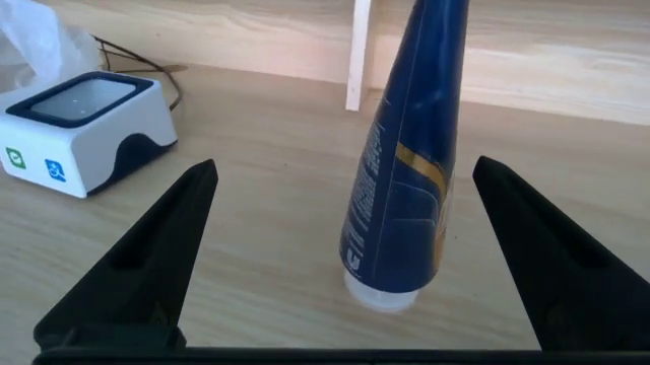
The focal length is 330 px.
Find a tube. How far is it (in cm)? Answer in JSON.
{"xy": [400, 193], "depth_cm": 13.3}
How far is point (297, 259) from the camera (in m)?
0.235
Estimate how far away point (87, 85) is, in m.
0.318
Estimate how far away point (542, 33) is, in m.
0.411
